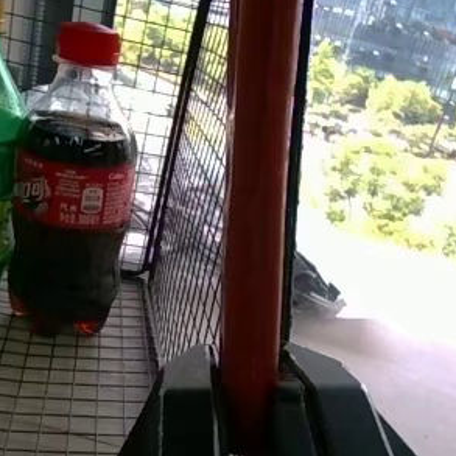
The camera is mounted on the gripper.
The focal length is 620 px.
> To pick up the red-and-white label, how wide is it across?
(A) 12.1 cm
(B) 6.2 cm
(C) 3.2 cm
(D) 23.6 cm
C
